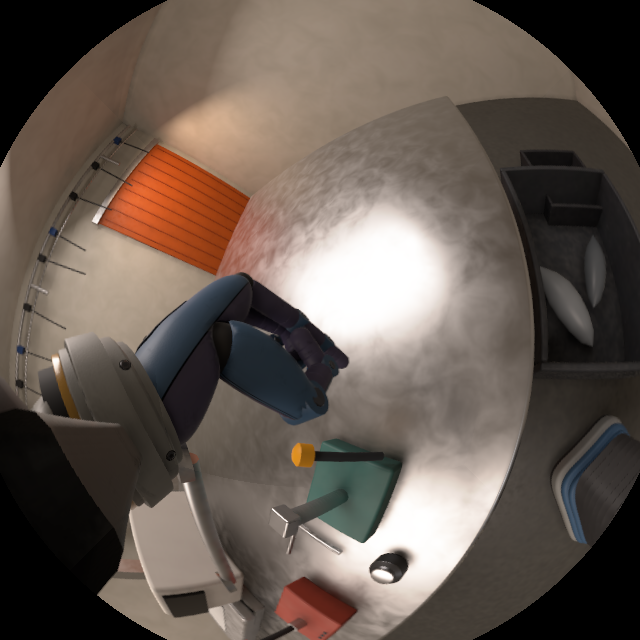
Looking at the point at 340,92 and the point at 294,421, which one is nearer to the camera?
the point at 294,421

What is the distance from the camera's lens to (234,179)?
3.37m

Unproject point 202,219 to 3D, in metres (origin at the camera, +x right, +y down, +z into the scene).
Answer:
(-2.052, -1.755, 3.055)

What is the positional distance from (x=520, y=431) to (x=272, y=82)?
3.44m

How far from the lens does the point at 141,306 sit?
8.064ft

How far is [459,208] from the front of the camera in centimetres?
27.5

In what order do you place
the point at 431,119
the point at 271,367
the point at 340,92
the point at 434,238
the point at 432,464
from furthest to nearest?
the point at 340,92 > the point at 431,119 > the point at 434,238 > the point at 432,464 > the point at 271,367

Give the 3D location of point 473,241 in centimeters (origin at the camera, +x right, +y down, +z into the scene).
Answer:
(23.2, -11.9, 25.0)

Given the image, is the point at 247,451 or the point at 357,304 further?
the point at 247,451

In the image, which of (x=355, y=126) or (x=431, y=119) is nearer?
(x=431, y=119)

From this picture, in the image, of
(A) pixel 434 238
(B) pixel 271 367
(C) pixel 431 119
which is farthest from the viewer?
(C) pixel 431 119

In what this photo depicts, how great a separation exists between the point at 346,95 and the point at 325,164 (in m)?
2.37

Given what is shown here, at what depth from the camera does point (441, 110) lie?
340 millimetres

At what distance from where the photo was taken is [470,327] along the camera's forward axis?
23.0 cm

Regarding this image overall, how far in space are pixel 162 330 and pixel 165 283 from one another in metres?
3.64

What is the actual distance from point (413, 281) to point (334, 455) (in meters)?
0.27

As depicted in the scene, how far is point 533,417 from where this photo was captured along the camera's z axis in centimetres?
54.4

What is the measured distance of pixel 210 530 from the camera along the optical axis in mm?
91

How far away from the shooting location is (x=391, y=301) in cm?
32.3

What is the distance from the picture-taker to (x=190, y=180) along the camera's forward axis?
9.040 ft

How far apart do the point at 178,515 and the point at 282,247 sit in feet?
3.17

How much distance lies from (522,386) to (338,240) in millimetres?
433

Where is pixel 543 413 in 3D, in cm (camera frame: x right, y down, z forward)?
(101.2, 42.3, 51.2)
